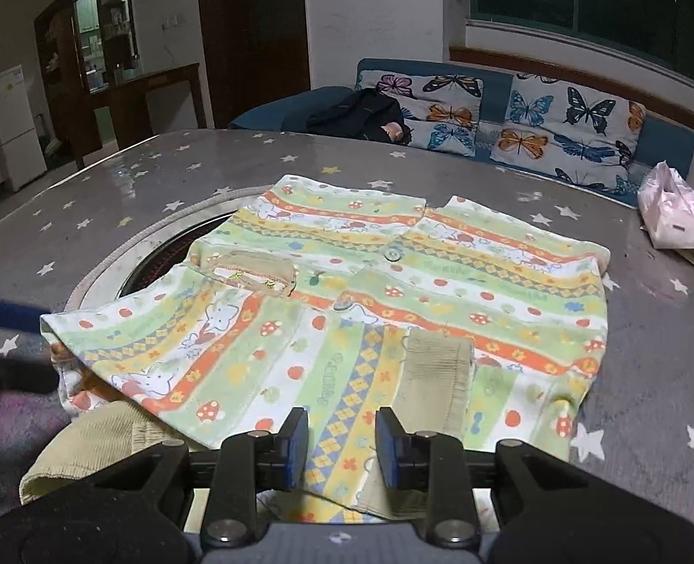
Which has the lower depth value, the surface at x=451, y=17 or the beige collar @ x=95, y=447? beige collar @ x=95, y=447
Range to the surface at x=67, y=54? Use meters. Digits only. 2.82
Compare the depth of the surface at x=217, y=259 and the surface at x=326, y=25; which is closer to the camera? surface at x=217, y=259
How far into the scene is the surface at x=555, y=118, counting from the camera? Use meters. Digits only. 1.36
How far away from the viewer does the surface at x=594, y=130 sit? Use meters. Digits only. 1.29
What's the z-distance of the surface at x=455, y=149 from the camera? Use meters. Digits only. 1.51
how far is the surface at x=555, y=118 from the surface at x=67, y=54 in real life
Use meters. Digits only. 4.50
